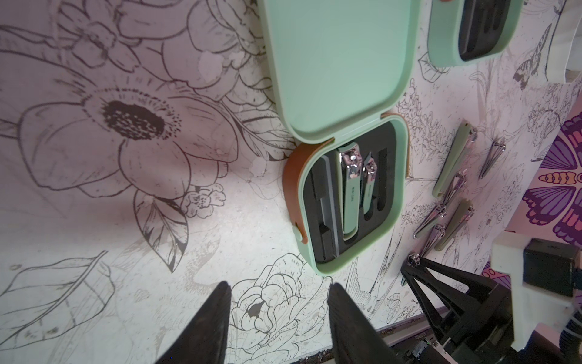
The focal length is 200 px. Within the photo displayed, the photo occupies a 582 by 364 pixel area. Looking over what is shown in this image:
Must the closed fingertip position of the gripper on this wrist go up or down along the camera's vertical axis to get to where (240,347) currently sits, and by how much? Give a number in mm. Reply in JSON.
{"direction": "down", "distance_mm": 83}

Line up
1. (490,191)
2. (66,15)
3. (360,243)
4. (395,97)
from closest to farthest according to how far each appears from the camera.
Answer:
(66,15)
(395,97)
(360,243)
(490,191)

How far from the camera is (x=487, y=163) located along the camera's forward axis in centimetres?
30.5

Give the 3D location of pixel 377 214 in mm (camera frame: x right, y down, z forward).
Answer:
(89, 30, 187)

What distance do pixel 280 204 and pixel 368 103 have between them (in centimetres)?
8.9

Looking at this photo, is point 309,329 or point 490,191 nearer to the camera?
point 309,329

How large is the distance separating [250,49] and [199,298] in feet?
0.484

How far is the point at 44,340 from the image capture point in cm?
10.2

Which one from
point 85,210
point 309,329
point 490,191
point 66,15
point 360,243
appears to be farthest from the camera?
point 490,191

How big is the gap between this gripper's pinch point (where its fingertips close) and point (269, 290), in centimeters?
8.2

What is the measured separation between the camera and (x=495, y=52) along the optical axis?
0.188 meters

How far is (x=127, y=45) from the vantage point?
8.4 cm

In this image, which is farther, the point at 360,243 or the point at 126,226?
the point at 360,243

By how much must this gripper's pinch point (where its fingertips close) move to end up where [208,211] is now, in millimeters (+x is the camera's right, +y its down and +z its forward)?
(-44, -32, 27)

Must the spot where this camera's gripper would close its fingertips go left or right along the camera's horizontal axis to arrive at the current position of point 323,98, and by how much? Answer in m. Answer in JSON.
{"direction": "right", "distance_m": 0.025}

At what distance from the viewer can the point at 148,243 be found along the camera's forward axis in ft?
0.366

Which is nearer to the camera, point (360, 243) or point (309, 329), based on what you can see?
point (360, 243)

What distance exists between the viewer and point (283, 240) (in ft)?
0.519

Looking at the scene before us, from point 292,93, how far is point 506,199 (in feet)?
1.865

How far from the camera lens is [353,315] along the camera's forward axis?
0.235 ft

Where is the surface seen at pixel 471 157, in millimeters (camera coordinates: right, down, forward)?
(260, -27, 277)

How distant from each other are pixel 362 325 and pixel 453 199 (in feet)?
1.039

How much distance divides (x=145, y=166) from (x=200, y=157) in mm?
26

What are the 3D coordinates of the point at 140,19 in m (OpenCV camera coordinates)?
(-0.058, -0.062, 0.084)

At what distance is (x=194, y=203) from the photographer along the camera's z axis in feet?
0.384

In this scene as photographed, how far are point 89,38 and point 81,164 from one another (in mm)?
48

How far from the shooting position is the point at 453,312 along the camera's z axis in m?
0.225
